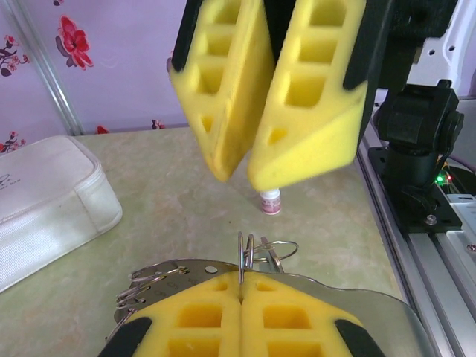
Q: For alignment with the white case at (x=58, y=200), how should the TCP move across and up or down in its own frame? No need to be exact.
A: Left 24 cm, down 14 cm.
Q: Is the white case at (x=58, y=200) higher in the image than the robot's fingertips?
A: Yes.
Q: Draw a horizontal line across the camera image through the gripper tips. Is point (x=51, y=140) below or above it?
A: Above.
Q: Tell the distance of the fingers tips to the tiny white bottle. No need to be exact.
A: Approximately 32 cm.
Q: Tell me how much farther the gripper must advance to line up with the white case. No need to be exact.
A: Approximately 25 cm.
